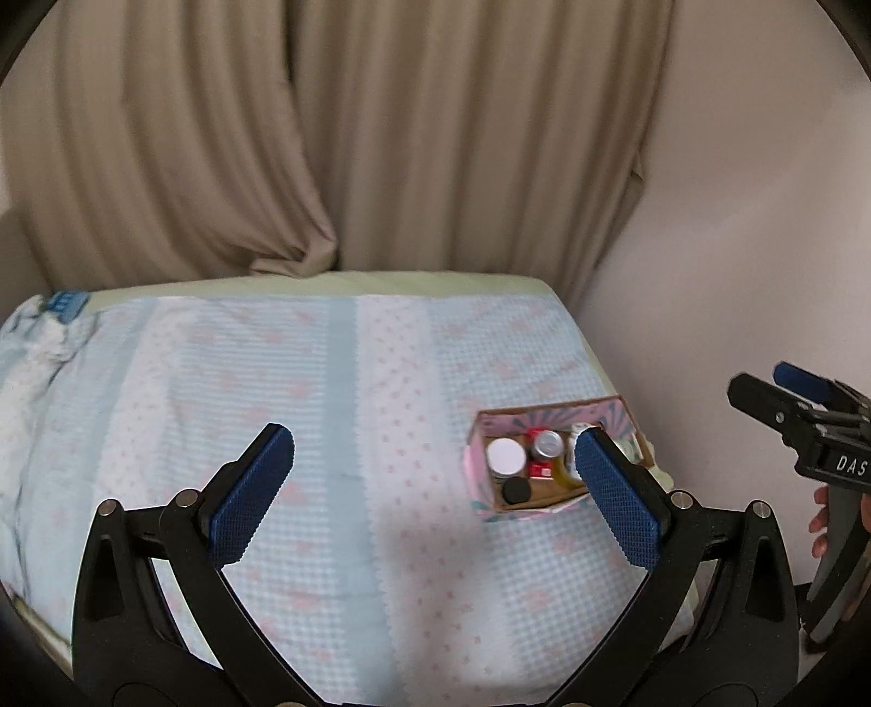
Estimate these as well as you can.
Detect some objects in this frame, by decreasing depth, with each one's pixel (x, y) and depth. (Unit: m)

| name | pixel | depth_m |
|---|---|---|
| beige curtain | [473, 135] | 0.747 |
| pink cardboard box | [612, 413] | 0.607 |
| red can | [541, 470] | 0.527 |
| white round lid | [505, 457] | 0.524 |
| black round lid | [515, 490] | 0.491 |

